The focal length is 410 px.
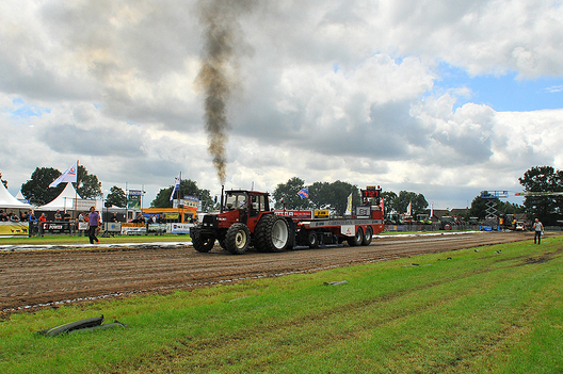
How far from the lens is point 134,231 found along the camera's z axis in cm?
3216

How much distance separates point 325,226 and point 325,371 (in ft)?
61.4

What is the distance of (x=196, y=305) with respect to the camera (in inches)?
274

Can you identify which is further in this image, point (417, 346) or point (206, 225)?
point (206, 225)

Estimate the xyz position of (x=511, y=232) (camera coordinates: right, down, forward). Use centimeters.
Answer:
(3083, 623, 5724)

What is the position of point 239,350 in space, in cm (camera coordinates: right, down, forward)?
(-49, 188, 471)

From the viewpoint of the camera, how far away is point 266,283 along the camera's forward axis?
962 cm

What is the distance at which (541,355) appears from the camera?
15.7 feet

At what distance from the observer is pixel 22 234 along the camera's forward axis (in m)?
25.2

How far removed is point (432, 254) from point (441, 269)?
686 centimetres

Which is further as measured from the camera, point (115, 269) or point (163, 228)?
point (163, 228)

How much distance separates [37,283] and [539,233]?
29.8 m

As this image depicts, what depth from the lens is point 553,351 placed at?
4947mm

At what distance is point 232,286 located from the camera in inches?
364

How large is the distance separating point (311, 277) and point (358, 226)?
14848 millimetres

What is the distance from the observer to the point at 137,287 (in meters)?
8.82

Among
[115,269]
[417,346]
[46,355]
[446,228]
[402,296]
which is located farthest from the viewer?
[446,228]

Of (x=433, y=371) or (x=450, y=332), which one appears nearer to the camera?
(x=433, y=371)

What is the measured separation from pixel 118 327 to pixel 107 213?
119 feet

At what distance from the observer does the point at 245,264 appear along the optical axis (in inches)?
529

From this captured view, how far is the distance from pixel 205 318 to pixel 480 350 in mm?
3637

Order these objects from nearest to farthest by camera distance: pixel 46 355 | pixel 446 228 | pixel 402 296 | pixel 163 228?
pixel 46 355, pixel 402 296, pixel 163 228, pixel 446 228

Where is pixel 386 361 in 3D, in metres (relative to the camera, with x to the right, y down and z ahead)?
(1.12, 1.88, 4.48)
